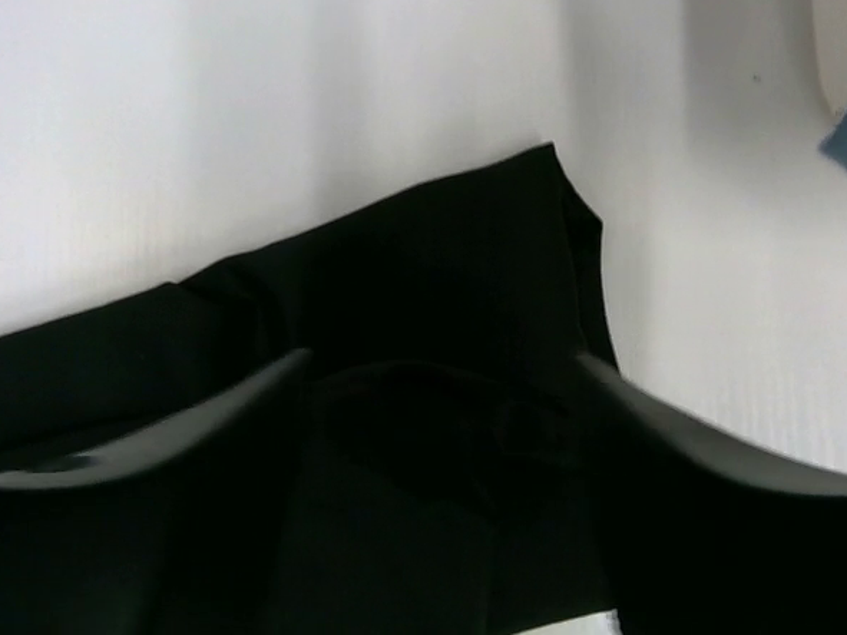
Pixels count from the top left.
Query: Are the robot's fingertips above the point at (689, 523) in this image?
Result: yes
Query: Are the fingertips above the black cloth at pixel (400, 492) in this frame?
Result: yes
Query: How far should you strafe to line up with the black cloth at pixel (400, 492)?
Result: 14 mm to the left
